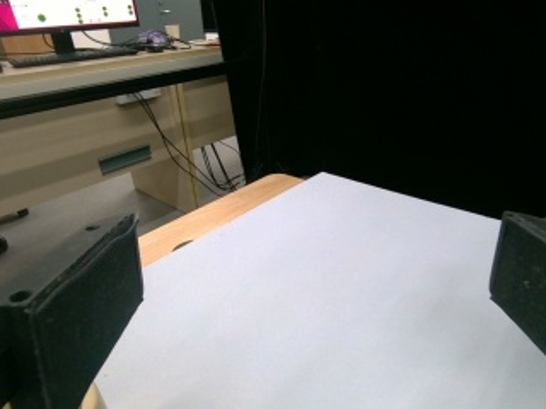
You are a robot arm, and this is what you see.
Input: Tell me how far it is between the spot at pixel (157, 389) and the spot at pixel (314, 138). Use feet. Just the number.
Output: 4.4
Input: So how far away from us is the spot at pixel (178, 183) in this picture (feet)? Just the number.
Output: 5.7
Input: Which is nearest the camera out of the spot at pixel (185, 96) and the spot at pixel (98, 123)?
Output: spot at pixel (98, 123)
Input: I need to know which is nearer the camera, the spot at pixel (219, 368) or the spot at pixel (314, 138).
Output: spot at pixel (219, 368)
